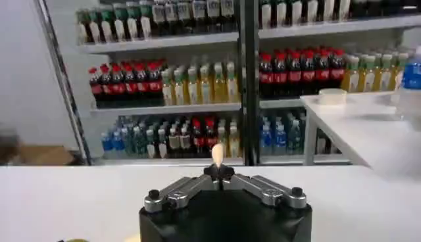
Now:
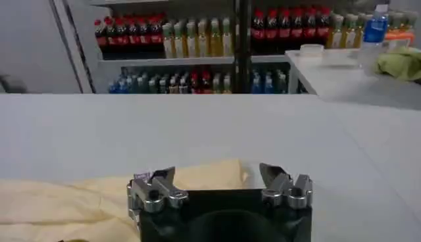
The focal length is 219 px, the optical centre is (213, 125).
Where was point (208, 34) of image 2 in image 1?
[211, 80]
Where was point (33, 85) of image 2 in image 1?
[27, 135]
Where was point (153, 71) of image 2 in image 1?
[151, 118]
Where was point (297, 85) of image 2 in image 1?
[315, 133]
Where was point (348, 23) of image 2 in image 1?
[365, 64]
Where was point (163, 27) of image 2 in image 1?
[162, 73]
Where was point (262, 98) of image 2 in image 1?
[293, 173]
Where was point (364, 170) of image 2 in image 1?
out of view
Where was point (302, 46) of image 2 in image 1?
[321, 91]
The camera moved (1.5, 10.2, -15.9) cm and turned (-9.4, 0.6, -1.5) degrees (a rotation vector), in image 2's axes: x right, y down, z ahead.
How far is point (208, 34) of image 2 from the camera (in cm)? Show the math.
In image 1: (211, 80)
Lens distortion: small
Without the rotation = (211, 80) rotated by (9.4, -0.6, 1.5) degrees = (210, 41)
Parallax in y = 41 - 34 = 7 px, too small to triangulate
Depth by eye ≈ 129.6 cm
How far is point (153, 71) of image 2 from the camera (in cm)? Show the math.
In image 1: (151, 118)
Lens distortion: small
Without the rotation = (151, 118) rotated by (9.4, -0.6, 1.5) degrees = (148, 80)
Parallax in y = 80 - 71 = 9 px, too small to triangulate
Depth by eye ≈ 161.9 cm
